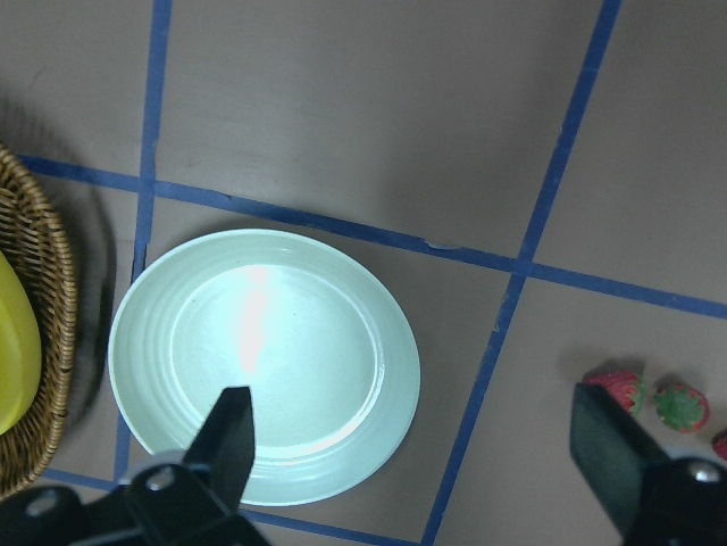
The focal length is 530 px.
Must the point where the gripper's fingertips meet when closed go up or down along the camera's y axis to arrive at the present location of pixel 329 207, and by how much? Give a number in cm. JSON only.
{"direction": "up", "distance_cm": 7.8}

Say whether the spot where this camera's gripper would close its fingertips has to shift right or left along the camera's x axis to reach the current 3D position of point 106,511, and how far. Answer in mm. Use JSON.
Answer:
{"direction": "left", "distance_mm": 61}

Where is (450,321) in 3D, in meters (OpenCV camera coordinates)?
(0.051, 0.032, 0.347)

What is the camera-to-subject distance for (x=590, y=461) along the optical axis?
0.434 feet

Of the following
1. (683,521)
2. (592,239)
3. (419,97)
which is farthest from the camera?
(592,239)

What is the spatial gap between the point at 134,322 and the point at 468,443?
0.240 metres

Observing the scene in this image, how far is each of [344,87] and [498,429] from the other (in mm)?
250

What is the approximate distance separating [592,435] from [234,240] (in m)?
0.233

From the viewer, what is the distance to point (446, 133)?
309mm

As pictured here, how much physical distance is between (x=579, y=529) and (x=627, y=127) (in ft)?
0.961

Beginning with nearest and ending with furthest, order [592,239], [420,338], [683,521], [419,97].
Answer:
[683,521]
[419,97]
[592,239]
[420,338]

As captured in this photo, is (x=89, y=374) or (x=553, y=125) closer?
(x=553, y=125)

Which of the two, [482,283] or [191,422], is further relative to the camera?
[191,422]

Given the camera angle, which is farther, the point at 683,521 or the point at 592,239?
the point at 592,239

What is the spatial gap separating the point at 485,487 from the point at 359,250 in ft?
0.662

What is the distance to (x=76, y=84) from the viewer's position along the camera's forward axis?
1.003ft

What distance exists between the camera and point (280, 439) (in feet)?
1.219

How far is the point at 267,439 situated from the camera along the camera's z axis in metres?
0.372

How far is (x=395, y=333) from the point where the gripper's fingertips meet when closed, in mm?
172

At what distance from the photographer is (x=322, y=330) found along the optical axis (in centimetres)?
34.5

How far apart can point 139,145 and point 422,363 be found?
0.735 ft

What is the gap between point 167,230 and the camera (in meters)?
0.332

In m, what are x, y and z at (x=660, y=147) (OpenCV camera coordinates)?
(0.168, -0.072, 0.308)

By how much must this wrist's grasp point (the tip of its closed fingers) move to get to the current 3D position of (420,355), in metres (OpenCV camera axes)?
(0.021, 0.017, 0.196)

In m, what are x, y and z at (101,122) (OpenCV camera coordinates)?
(-0.160, -0.088, 0.312)

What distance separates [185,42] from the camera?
0.974ft

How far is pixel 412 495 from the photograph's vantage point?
0.393m
